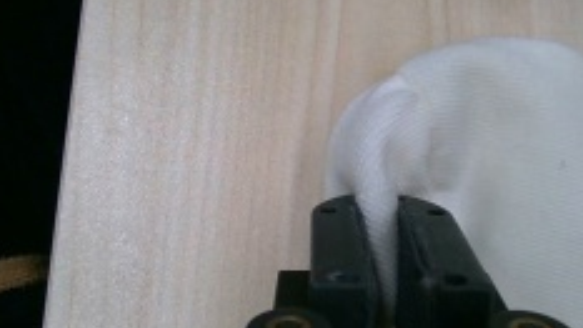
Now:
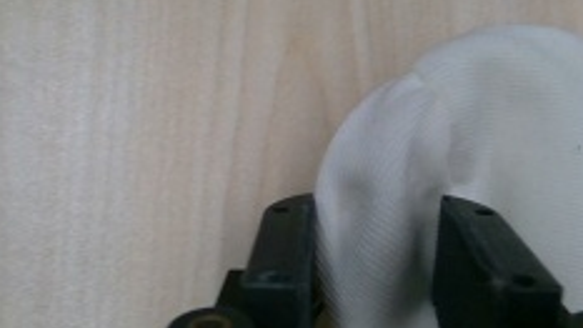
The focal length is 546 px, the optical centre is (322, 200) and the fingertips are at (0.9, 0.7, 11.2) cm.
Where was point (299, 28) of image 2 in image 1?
[383, 51]
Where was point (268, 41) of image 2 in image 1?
[356, 63]
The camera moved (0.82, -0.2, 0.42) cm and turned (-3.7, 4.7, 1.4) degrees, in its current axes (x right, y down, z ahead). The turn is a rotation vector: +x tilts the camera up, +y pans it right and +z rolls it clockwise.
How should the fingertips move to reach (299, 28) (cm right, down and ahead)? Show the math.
Same point in image 1: (383, 51)
Lens distortion: small
Without the rotation = (383, 51) rotated by (3.7, -4.7, -1.4) degrees = (335, 12)
Parallax in x = 335 - 299 = 36 px
Pixels from centre = 335 - 322 = 13 px
Depth = (focal length × move right - pixels from centre × move ahead) / parallax = (546 × 0.82 - 13 × 0.42) / 36 = (447.72 - 5.46) / 36 = 442.26 / 36 = 12.3 cm
Right of the camera = (x - centre x) × depth / focal length = (299 - 322) × 12.3 / 546 = -0.5 cm
Down from the camera = (y - centre y) × depth / focal length = (28 - 200) × 12.3 / 546 = -3.9 cm
Offset = (right, down, depth) - fingertips = (-0.5, -3.9, 12.3) - (0.9, 0.7, 11.2) = (-1.4, -4.6, 1.1) cm
Is that point where the fingertips would close? no
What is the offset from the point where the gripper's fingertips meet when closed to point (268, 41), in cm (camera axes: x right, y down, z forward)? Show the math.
Same point in image 1: (356, 63)
Lens distortion: small
Without the rotation = (356, 63) rotated by (3.7, -4.7, -1.4) degrees = (308, 25)
Parallax in x = 308 - 268 = 40 px
Pixels from centre = 308 - 322 = -14 px
Depth = (focal length × move right - pixels from centre × move ahead) / parallax = (546 × 0.82 - (-14) × 0.42) / 40 = (447.72 - (-5.88)) / 40 = 453.6 / 40 = 11.3 cm
Right of the camera = (x - centre x) × depth / focal length = (268 - 322) × 11.3 / 546 = -1.1 cm
Down from the camera = (y - centre y) × depth / focal length = (41 - 200) × 11.3 / 546 = -3.3 cm
Offset = (right, down, depth) - fingertips = (-1.1, -3.3, 11.3) - (0.9, 0.7, 11.2) = (-2.0, -4.0, 0.1) cm
Is that point where the fingertips would close? no
